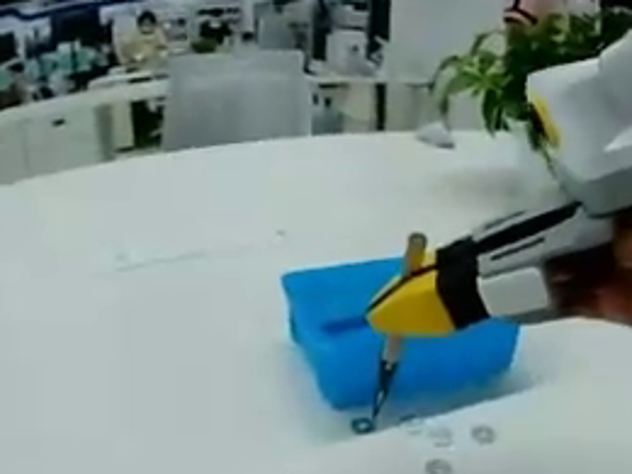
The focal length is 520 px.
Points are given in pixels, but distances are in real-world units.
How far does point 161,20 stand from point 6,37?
150.0 centimetres

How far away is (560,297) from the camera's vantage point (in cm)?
22.4

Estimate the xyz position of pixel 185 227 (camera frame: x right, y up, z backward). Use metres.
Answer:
(-0.174, 0.016, -0.674)

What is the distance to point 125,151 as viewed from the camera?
3.406 meters

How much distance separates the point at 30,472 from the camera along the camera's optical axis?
284mm

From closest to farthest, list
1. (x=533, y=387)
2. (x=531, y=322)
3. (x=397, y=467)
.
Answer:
(x=531, y=322)
(x=397, y=467)
(x=533, y=387)

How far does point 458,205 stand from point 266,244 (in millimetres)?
303

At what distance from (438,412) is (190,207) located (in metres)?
0.519

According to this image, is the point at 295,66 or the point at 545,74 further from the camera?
the point at 295,66

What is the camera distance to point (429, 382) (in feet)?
1.187

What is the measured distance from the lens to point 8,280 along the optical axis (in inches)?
21.74

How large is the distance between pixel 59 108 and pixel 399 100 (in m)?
2.016

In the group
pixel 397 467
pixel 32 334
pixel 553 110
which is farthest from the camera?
pixel 32 334

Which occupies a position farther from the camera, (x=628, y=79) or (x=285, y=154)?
(x=285, y=154)

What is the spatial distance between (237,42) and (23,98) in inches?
82.72

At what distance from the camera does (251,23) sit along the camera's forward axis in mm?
4770

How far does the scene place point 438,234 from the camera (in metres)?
0.640

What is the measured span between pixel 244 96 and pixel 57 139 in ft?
4.118

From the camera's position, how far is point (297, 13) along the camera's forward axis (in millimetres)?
4855

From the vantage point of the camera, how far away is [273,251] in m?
0.597

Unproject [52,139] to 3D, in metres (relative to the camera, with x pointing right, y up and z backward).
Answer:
(-1.285, 0.518, -2.260)

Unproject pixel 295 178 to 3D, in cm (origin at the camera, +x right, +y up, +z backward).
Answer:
(-3.5, 10.0, -87.1)
